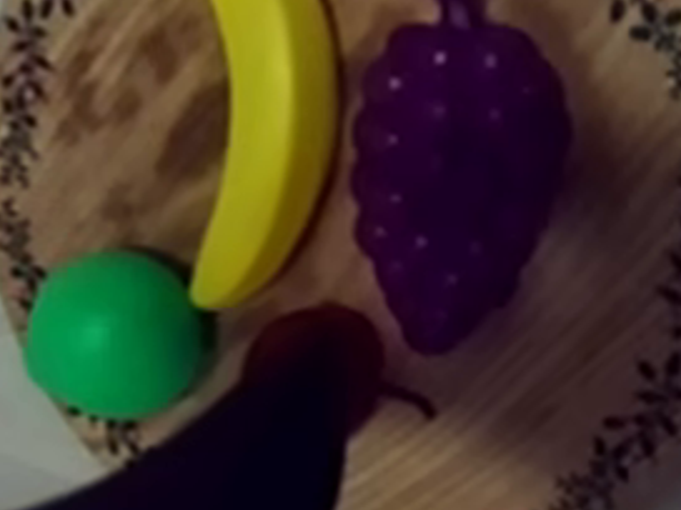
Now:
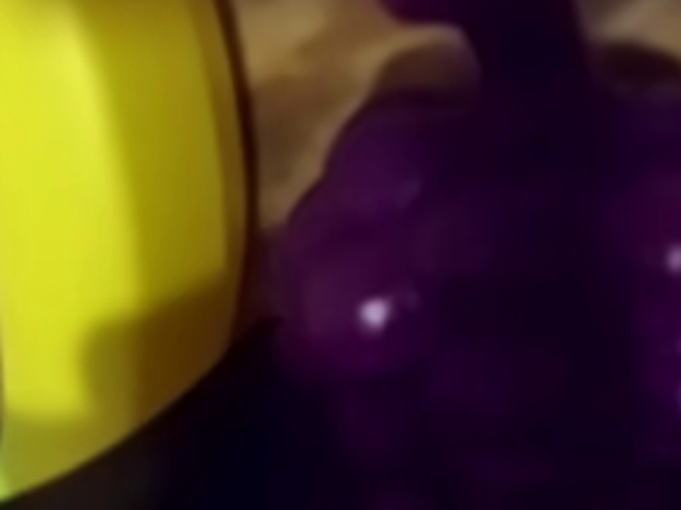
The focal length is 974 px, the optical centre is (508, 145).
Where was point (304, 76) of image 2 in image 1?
[361, 53]
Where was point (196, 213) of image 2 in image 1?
[316, 89]
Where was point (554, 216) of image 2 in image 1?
[431, 38]
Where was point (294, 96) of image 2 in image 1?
[357, 61]
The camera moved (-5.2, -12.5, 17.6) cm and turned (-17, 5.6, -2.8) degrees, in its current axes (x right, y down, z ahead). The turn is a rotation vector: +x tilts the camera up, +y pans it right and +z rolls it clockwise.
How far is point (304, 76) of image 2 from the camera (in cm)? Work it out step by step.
In image 1: (361, 53)
Lens distortion: small
Corrected for the turn = (361, 53) rotated by (17, -5.6, 2.8) degrees = (258, -272)
Parallax in y = -272 - 76 = -348 px
Pixels from centre = -272 - 145 = -417 px
Depth = (focal length × move down - pixels from centre × move ahead) / parallax = (974 × (-12.5) - (-417) × 17.6) / (-348) = (-12175 - (-7339.2)) / (-348) = -4835.8 / (-348) = 13.9 cm
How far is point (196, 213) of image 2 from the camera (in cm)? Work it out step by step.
In image 1: (316, 89)
Lens distortion: too large to triangulate
Depth ≈ 12.2 cm
